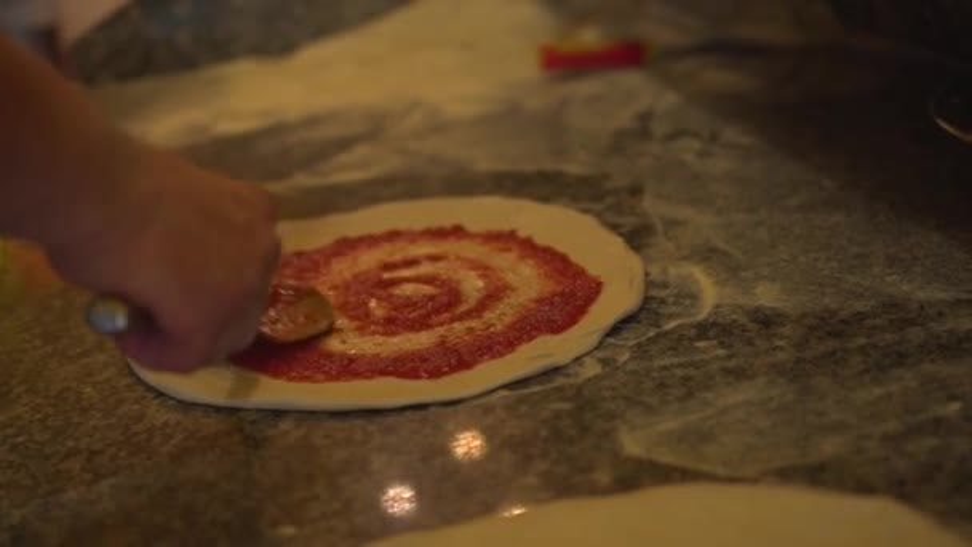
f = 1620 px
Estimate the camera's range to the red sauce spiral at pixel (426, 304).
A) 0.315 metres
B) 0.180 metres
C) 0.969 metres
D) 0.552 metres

C) 0.969 metres

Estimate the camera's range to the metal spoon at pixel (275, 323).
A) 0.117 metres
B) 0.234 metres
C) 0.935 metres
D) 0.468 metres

C) 0.935 metres

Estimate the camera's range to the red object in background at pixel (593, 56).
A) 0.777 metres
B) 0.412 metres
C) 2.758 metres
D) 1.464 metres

D) 1.464 metres

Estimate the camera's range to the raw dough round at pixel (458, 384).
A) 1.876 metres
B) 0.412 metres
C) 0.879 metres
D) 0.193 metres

C) 0.879 metres

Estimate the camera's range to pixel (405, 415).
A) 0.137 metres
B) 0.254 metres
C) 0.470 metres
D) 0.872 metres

D) 0.872 metres

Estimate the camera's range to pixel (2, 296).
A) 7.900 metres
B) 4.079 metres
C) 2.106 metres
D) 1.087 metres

D) 1.087 metres

